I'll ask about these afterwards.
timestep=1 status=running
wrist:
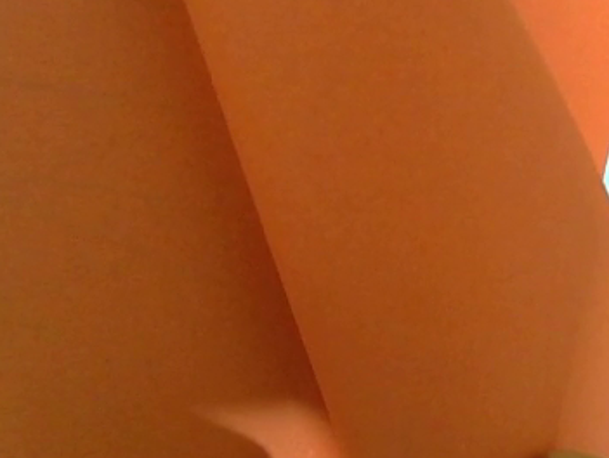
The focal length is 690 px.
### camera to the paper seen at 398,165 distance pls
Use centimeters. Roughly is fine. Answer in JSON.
{"answer_cm": 8}

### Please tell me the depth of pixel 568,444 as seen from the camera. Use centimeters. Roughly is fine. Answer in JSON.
{"answer_cm": 11}

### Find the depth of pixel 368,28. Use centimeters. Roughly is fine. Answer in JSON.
{"answer_cm": 7}

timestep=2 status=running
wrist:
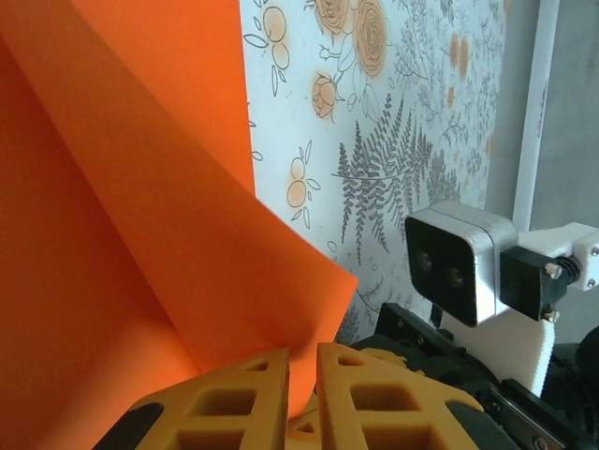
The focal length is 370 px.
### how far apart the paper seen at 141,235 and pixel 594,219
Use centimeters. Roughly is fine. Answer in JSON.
{"answer_cm": 68}

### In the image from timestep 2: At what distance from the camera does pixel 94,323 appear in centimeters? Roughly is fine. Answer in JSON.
{"answer_cm": 9}

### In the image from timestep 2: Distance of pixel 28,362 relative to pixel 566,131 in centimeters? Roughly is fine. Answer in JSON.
{"answer_cm": 71}

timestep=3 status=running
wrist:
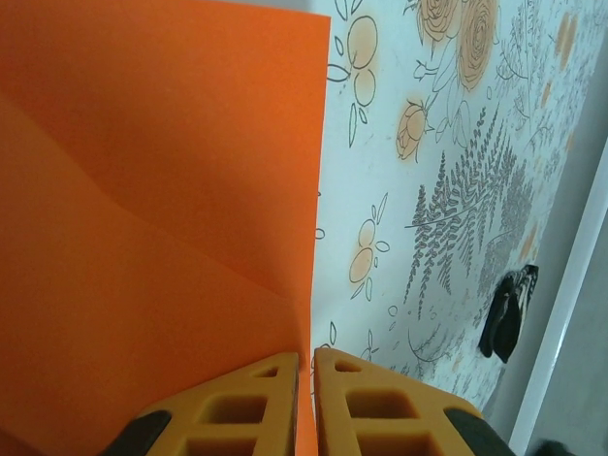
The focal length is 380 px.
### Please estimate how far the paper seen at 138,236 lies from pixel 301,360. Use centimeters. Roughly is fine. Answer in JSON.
{"answer_cm": 5}

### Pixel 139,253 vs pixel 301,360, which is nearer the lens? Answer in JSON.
{"answer": "pixel 139,253"}

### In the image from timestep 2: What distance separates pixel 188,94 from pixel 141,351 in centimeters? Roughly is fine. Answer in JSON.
{"answer_cm": 7}

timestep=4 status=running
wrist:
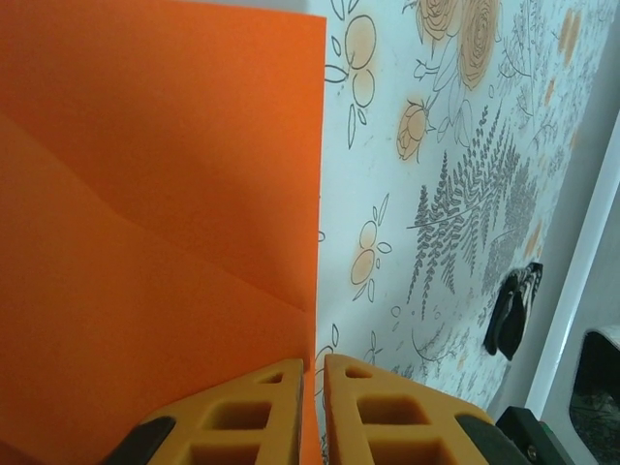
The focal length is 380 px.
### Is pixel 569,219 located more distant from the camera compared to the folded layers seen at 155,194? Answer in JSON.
{"answer": true}

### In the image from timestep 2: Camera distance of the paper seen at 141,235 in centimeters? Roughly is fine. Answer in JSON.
{"answer_cm": 8}

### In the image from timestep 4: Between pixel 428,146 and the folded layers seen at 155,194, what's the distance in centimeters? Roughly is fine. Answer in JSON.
{"answer_cm": 10}

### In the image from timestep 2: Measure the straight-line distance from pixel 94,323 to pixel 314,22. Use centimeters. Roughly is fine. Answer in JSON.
{"answer_cm": 13}

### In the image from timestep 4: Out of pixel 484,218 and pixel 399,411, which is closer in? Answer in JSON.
{"answer": "pixel 399,411"}

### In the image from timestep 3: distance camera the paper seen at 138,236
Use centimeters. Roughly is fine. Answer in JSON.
{"answer_cm": 6}

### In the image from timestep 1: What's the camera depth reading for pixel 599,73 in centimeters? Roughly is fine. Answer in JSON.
{"answer_cm": 10}

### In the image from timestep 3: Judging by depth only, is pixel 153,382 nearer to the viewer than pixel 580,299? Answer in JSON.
{"answer": true}

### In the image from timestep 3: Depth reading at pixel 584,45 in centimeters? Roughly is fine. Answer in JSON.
{"answer_cm": 36}

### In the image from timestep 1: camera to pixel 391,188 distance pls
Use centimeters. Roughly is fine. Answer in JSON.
{"answer_cm": 8}

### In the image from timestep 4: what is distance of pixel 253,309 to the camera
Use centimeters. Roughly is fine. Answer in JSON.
{"answer_cm": 8}

